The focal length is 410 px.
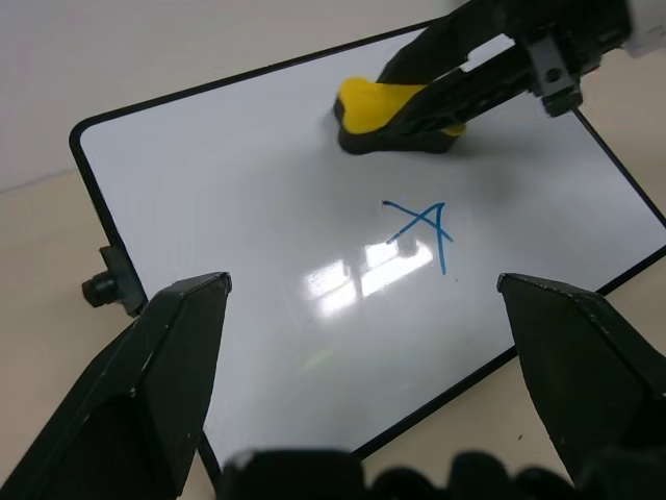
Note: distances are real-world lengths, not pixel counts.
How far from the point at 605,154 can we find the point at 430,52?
5.62 inches

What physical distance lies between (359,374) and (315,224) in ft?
0.246

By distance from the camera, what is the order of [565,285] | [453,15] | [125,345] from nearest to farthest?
[125,345], [565,285], [453,15]

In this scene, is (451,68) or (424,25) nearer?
(451,68)

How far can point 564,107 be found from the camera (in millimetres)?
164

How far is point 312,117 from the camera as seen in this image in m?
0.229

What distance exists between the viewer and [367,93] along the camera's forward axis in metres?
0.215

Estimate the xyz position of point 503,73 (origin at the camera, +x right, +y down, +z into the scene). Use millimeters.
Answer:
(73, -79, 178)

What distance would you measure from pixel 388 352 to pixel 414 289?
34 millimetres

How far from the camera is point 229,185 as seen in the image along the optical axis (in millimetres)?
206

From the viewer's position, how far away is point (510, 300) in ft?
0.341

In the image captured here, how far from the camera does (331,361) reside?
18.4 cm

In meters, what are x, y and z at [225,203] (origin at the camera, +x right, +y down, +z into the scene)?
(-0.054, -0.025, 0.202)

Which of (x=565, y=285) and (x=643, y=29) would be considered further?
(x=643, y=29)

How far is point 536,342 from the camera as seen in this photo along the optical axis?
0.294ft

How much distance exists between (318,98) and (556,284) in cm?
18.3

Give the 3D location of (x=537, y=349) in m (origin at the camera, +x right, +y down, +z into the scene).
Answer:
(0.044, 0.021, 0.089)

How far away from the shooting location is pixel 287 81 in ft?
0.769

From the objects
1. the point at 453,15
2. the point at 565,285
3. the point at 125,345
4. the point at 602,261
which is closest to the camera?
the point at 125,345

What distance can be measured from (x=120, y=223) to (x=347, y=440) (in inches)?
5.55

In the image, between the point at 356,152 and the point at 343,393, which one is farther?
the point at 356,152

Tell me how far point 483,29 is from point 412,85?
0.138ft

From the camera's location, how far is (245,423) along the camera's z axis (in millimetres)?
170
